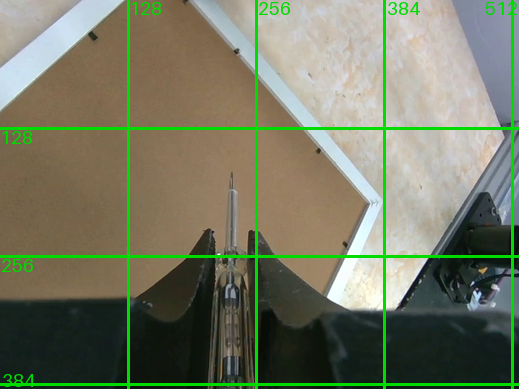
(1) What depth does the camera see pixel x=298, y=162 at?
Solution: 14.8 in
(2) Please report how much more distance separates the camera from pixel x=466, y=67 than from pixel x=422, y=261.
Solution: 4.4 in
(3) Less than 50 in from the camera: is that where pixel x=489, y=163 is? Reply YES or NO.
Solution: YES
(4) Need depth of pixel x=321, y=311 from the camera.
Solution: 2.9 in
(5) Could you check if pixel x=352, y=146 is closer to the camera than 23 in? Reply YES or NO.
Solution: YES
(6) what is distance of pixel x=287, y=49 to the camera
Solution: 15.0 in
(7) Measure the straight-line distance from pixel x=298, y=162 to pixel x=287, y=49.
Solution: 4.8 in
